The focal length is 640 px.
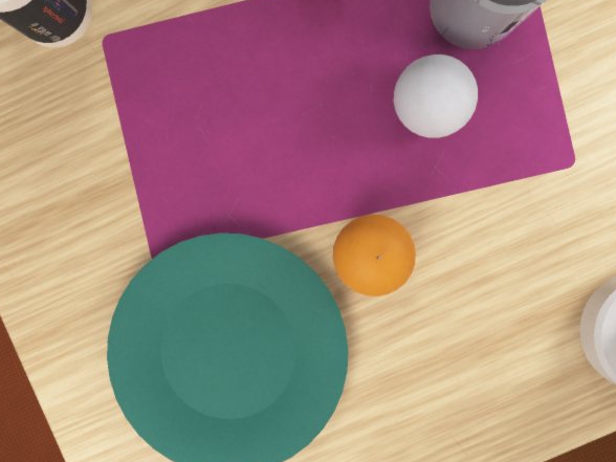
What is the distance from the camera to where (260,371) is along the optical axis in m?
0.558

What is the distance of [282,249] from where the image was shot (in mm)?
544

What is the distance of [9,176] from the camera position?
55.8 centimetres

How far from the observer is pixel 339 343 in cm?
54.7

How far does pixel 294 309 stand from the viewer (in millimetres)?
553

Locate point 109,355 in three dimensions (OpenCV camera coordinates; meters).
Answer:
(-0.172, 0.108, 0.546)

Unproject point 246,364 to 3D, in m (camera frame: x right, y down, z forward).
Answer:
(-0.054, 0.117, 0.558)

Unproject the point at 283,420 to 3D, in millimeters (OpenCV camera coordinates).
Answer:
(-22, 164, 553)

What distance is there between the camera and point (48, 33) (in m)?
0.517

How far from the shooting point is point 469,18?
1.587 ft

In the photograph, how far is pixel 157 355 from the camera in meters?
0.556

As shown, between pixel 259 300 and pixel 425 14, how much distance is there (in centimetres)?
28.8

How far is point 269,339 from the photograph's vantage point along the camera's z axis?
55.7 cm
